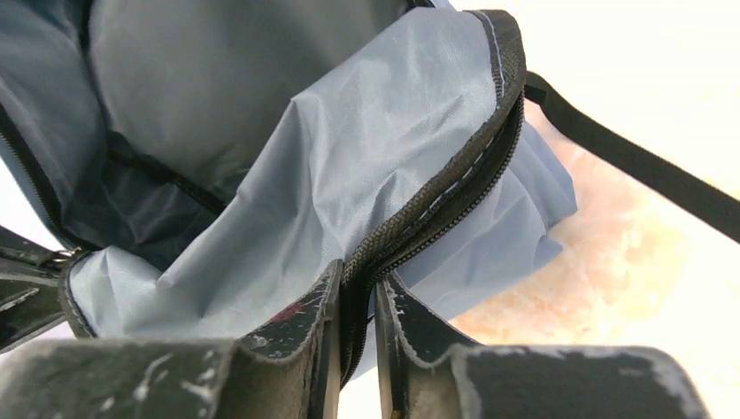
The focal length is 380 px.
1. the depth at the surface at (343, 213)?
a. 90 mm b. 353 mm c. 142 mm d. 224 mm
c. 142 mm
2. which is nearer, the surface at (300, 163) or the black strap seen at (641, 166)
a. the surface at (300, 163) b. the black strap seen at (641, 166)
a. the surface at (300, 163)
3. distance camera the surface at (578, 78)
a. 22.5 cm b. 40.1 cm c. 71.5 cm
b. 40.1 cm
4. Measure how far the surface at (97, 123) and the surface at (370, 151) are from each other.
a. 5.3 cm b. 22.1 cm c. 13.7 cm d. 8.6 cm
b. 22.1 cm
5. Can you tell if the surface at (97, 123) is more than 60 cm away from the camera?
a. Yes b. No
b. No
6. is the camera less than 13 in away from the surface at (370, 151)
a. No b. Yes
b. Yes
